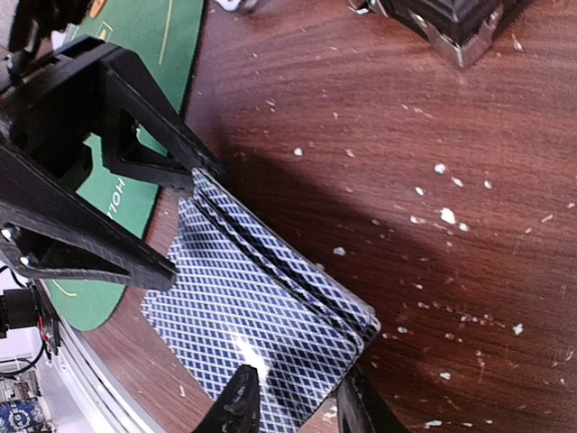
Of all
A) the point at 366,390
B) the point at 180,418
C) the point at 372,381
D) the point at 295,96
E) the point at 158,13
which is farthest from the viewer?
the point at 158,13

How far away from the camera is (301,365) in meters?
0.088

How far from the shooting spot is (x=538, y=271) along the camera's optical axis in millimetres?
72

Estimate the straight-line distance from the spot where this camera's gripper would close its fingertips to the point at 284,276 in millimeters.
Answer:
36

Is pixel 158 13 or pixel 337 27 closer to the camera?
pixel 337 27

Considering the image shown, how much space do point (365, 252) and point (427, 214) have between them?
0.082 feet

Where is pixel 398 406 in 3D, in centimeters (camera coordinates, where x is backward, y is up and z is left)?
(-9.3, -7.1, -3.9)

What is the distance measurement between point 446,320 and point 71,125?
0.169 m

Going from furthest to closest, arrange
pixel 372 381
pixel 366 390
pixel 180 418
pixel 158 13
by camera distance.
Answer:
1. pixel 158 13
2. pixel 180 418
3. pixel 372 381
4. pixel 366 390

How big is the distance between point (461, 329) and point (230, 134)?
12.5 centimetres

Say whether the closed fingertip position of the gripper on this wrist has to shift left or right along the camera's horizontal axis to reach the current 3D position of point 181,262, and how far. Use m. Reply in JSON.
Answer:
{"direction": "left", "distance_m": 0.048}

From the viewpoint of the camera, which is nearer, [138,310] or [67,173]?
[67,173]

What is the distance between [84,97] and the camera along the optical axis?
0.346 feet

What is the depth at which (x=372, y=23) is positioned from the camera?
103 mm

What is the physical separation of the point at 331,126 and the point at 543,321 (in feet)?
0.334

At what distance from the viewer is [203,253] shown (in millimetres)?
117

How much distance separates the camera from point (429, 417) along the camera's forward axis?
8.7cm

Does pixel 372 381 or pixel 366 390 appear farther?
pixel 372 381

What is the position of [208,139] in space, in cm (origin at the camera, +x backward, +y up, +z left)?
(-14.8, 3.8, 4.2)

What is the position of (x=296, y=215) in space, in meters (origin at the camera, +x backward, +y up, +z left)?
(-0.119, 0.000, -0.001)

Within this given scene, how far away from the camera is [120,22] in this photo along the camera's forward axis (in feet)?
0.754

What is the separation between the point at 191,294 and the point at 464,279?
100 mm

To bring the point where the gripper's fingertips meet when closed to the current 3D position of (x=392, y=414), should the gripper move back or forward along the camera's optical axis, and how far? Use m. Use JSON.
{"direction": "back", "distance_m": 0.031}

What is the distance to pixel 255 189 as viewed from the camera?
13.0 centimetres

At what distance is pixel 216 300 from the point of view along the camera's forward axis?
108mm

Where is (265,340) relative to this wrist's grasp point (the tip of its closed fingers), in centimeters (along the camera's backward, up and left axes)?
(-0.3, 1.3, 1.1)

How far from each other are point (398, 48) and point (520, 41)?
46 mm
